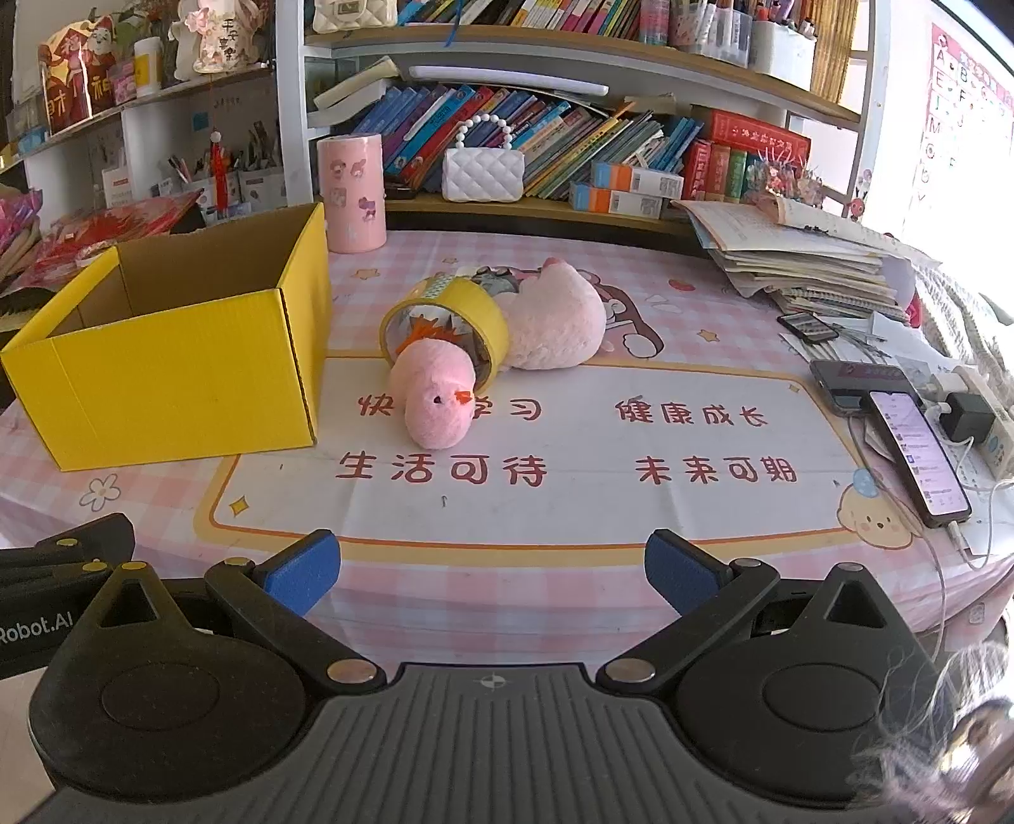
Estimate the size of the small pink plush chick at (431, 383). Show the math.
True size ≈ 7.2 cm
Edge pixels: (429, 448), (433, 339)
Size in the image = √((433 - 429)² + (448 - 339)²) = 109 px
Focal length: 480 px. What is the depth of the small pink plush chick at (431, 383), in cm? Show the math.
Distance from the camera = focal length × true size / size in the image = 480 × 7.2 / 109 = 31.7 cm
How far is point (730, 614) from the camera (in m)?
0.067
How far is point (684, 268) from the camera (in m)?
0.618
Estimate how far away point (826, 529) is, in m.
0.266
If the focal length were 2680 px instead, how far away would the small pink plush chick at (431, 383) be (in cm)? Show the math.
Distance from the camera = focal length × true size / size in the image = 2680 × 7.2 / 109 = 177.0 cm
